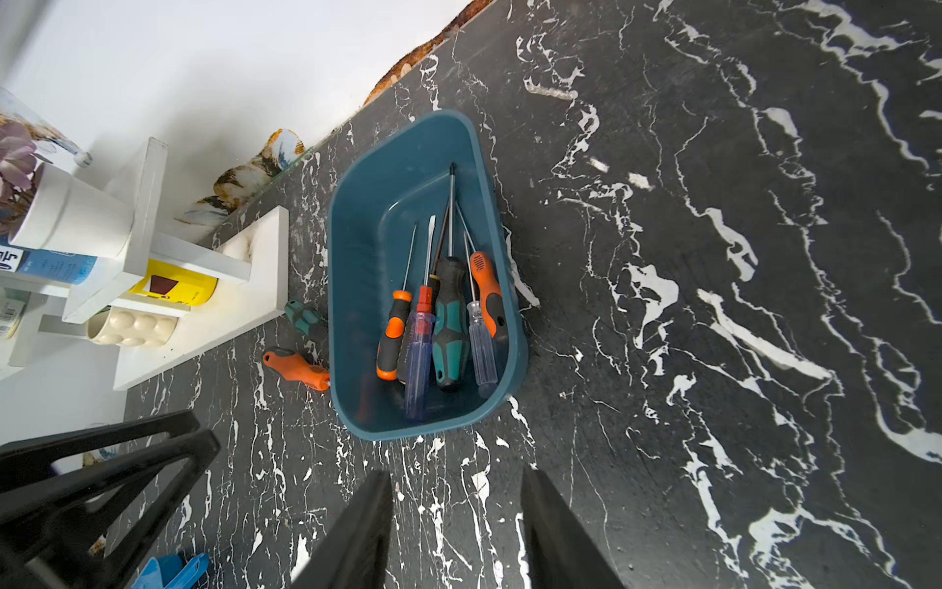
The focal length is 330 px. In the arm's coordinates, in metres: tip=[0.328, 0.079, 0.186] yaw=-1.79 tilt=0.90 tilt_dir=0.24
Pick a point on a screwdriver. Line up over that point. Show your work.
Screwdriver: at (390, 340)
Where the gripper would land: (573, 443)
Offset right in the image ≈ -0.151 m
Offset up in the image ≈ 0.078 m
Image right, in the arm's axes = (cos(yaw), sin(yaw)) = (cos(-1.79), sin(-1.79)) = (-0.217, -0.976)
Image up, in the arm's axes = (-sin(yaw), cos(yaw)) = (0.976, -0.217)
Move = offset right × image right + offset up × image up = -0.151 × (-0.217, -0.976) + 0.078 × (0.976, -0.217) = (0.109, 0.130) m
Goal = tip + move = (0.328, 0.079) + (0.109, 0.130) = (0.437, 0.209) m
Length of the move = √(0.109² + 0.130²) = 0.170 m
Lined up before the move (within 0.02 m)? 0.170 ≥ 0.02, so no
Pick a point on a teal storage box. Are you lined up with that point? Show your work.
Teal storage box: at (390, 191)
Where the gripper would land: (573, 443)
Offset right in the image ≈ -0.162 m
Offset up in the image ≈ 0.230 m
Image right, in the arm's axes = (cos(yaw), sin(yaw)) = (cos(-1.79), sin(-1.79)) = (-0.217, -0.976)
Image up, in the arm's axes = (-sin(yaw), cos(yaw)) = (0.976, -0.217)
Move = offset right × image right + offset up × image up = -0.162 × (-0.217, -0.976) + 0.230 × (0.976, -0.217) = (0.260, 0.108) m
Goal = tip + move = (0.328, 0.079) + (0.260, 0.108) = (0.588, 0.187) m
Length of the move = √(0.260² + 0.108²) = 0.282 m
Lined up (within 0.02 m)? 0.282 ≥ 0.02, so no
